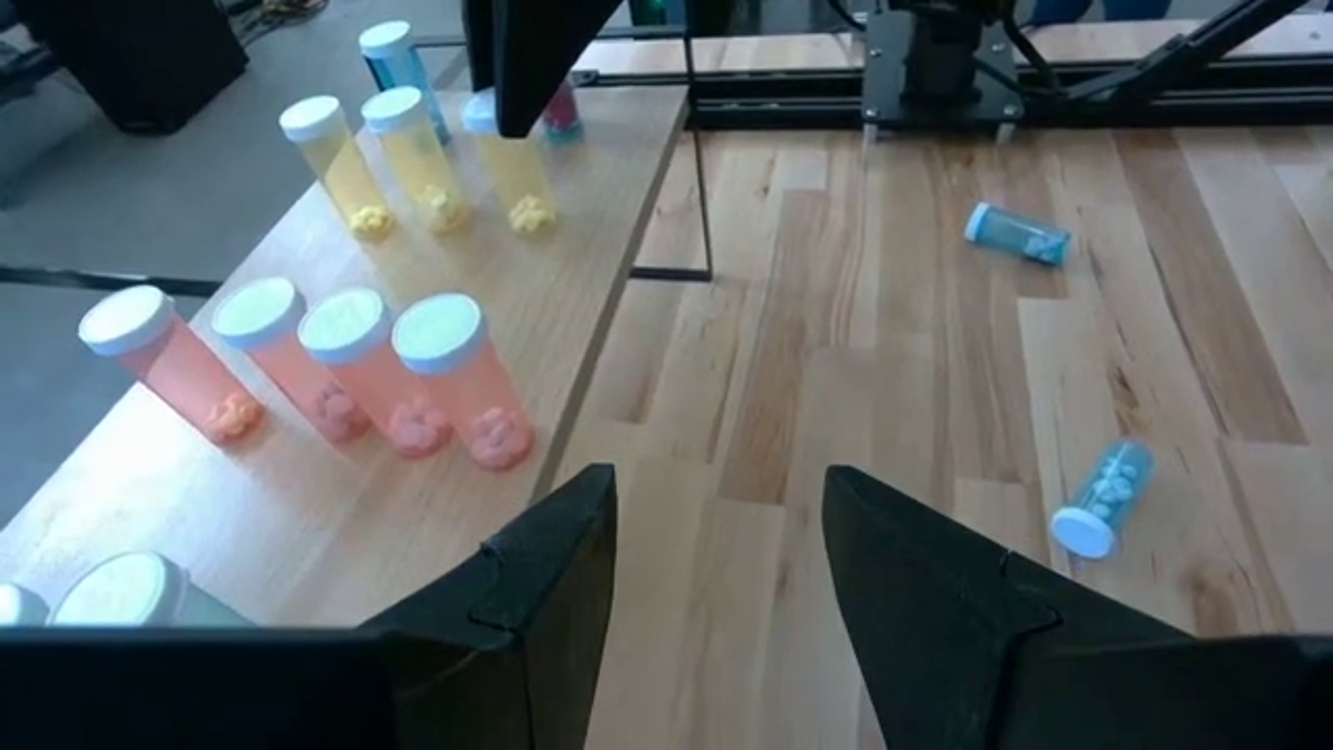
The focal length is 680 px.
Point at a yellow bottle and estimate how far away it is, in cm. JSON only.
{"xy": [396, 107], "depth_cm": 28.3}
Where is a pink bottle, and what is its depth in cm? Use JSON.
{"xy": [136, 332], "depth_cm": 21.3}
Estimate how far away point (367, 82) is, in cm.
281.4
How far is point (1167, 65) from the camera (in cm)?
49.8
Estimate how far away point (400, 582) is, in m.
0.209
